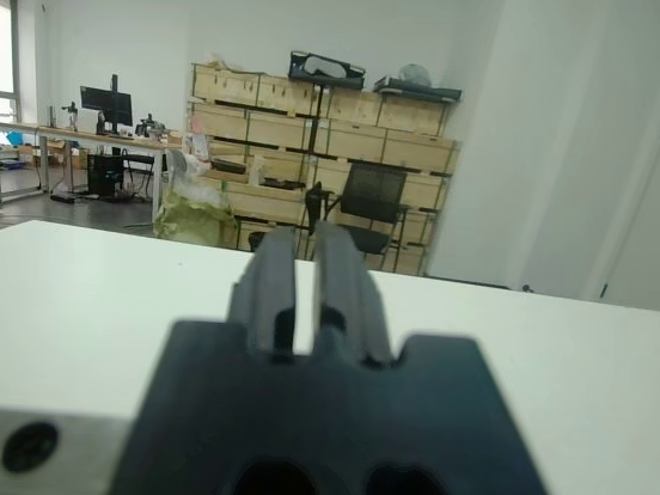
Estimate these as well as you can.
As seen in the photo, which lies farther from the camera: the office chair at (373,201) or the surface at (128,71)?

The surface at (128,71).

How much distance separates the camera from the surface at (183,286), in centimeters? Roughly is fine.

46 centimeters.

How far is the surface at (593,207) to the office chair at (373,201), in centimeters? Roughly is fine.

137 centimeters.

Estimate depth: the surface at (593,207). [centimeters] Roughly is fine.

234 centimeters.

What's the distance between the surface at (78,294) and the surface at (294,11), in centimeters? Roughly is fine.

343 centimeters.

Report the point-to-point distance between the surface at (246,215) and the surface at (354,158). [centimeters] Roughly is fine.

95 centimeters.

